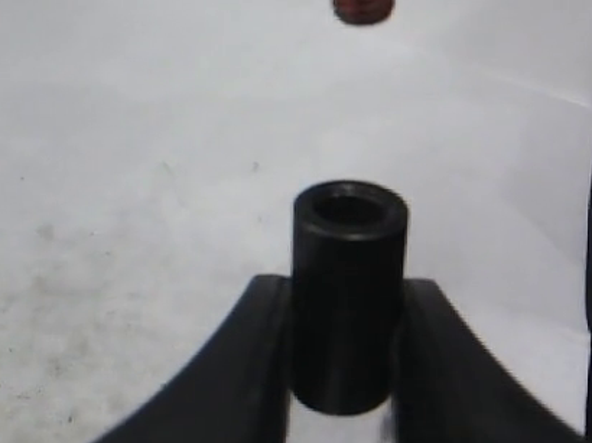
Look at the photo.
the black sleeve at (350, 293) width across - 1.8 cm.
the black sleeve at (350, 293) len - 3.8 cm.
the black sleeve at (350, 293) distance to camera - 10.6 cm.
